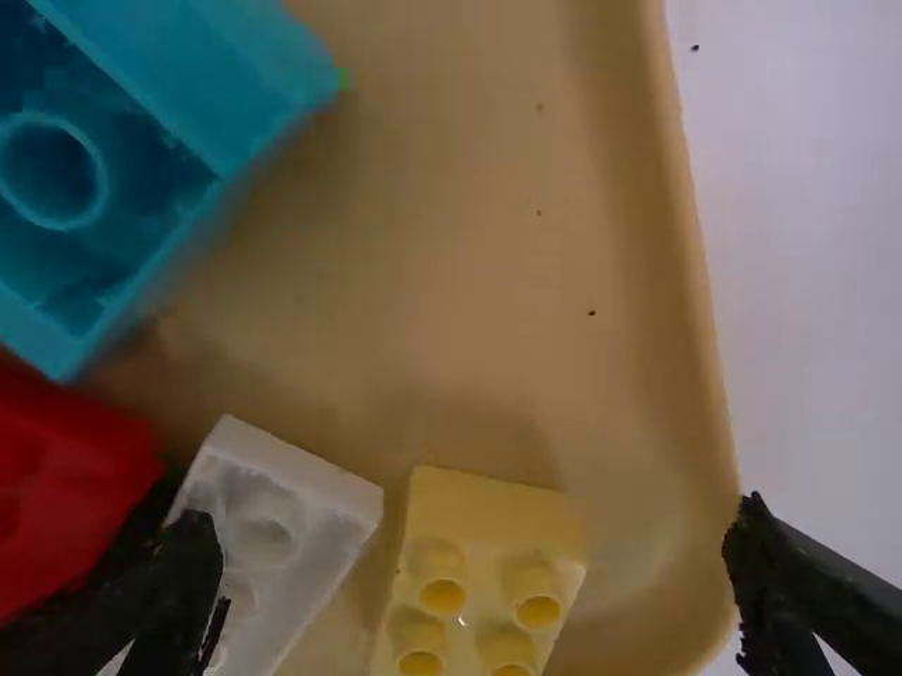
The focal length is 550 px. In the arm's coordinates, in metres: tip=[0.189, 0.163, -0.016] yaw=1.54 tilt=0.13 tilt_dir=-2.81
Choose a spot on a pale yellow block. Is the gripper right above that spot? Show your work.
Pale yellow block: pixel (488, 571)
Spot straight below the gripper: (465, 542)
Gap right in the image ≈ 0.004 m
Gap up in the image ≈ -0.006 m
Image right, in the arm's axes = (cos(yaw), sin(yaw)) = (cos(1.54), sin(1.54)) = (0.031, 1.000)
Image up, in the arm's axes = (-sin(yaw), cos(yaw)) = (-1.000, 0.031)
Move = gap right × image right + gap up × image up = 0.004 × (0.031, 1.000) + (-0.006) × (-1.000, 0.031) = (0.006, 0.004) m
Target = tip + move = (0.189, 0.163) + (0.006, 0.004) = (0.195, 0.167) m
Length of the move = √(0.006² + 0.004²) = 0.007 m
Lined up (within 0.02 m)? 0.007 < 0.02, so yes
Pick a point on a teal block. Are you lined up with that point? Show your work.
Teal block: pixel (141, 140)
Spot straight below the gripper: (465, 542)
Gap right in the image ≈ -0.040 m
Gap up in the image ≈ 0.066 m
Image right, in the arm's axes = (cos(yaw), sin(yaw)) = (cos(1.54), sin(1.54)) = (0.031, 1.000)
Image up, in the arm's axes = (-sin(yaw), cos(yaw)) = (-1.000, 0.031)
Move = gap right × image right + gap up × image up = -0.040 × (0.031, 1.000) + 0.066 × (-1.000, 0.031) = (-0.067, -0.038) m
Target = tip + move = (0.189, 0.163) + (-0.067, -0.038) = (0.122, 0.125) m
Length of the move = √((-0.067)² + (-0.038)²) = 0.077 m
Lined up (within 0.02 m)? 0.077 ≥ 0.02, so no
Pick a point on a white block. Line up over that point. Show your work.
White block: pixel (268, 541)
Spot straight below the gripper: (465, 542)
Gap right in the image ≈ -0.034 m
Gap up in the image ≈ 0.000 m
Image right, in the arm's axes = (cos(yaw), sin(yaw)) = (cos(1.54), sin(1.54)) = (0.031, 1.000)
Image up, in the arm's axes = (-sin(yaw), cos(yaw)) = (-1.000, 0.031)
Move = gap right × image right + gap up × image up = -0.034 × (0.031, 1.000) + 0.000 × (-1.000, 0.031) = (-0.001, -0.034) m
Target = tip + move = (0.189, 0.163) + (-0.001, -0.034) = (0.188, 0.129) m
Length of the move = √((-0.001)² + (-0.034)²) = 0.034 m
Already lined up (within 0.02 m)? 0.034 ≥ 0.02, so no
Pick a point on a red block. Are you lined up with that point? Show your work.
Red block: pixel (65, 485)
Spot straight below the gripper: (465, 542)
Gap right in the image ≈ -0.062 m
Gap up in the image ≈ 0.015 m
Image right, in the arm's axes = (cos(yaw), sin(yaw)) = (cos(1.54), sin(1.54)) = (0.031, 1.000)
Image up, in the arm's axes = (-sin(yaw), cos(yaw)) = (-1.000, 0.031)
Move = gap right × image right + gap up × image up = -0.062 × (0.031, 1.000) + 0.015 × (-1.000, 0.031) = (-0.017, -0.062) m
Target = tip + move = (0.189, 0.163) + (-0.017, -0.062) = (0.172, 0.101) m
Length of the move = √((-0.017)² + (-0.062)²) = 0.064 m
Lined up (within 0.02 m)? 0.064 ≥ 0.02, so no
